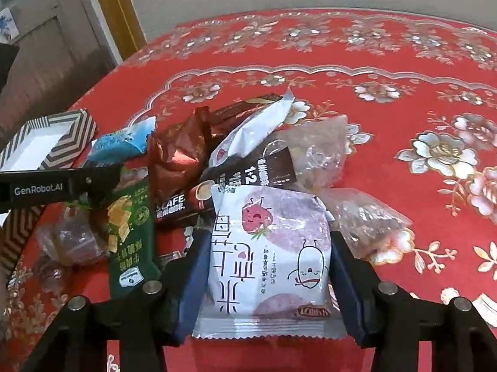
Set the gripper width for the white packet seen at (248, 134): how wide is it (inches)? 0.7
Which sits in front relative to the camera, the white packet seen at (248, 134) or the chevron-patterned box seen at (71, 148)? white packet
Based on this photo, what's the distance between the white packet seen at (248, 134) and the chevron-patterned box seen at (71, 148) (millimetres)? 243
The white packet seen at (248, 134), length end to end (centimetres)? 7.4
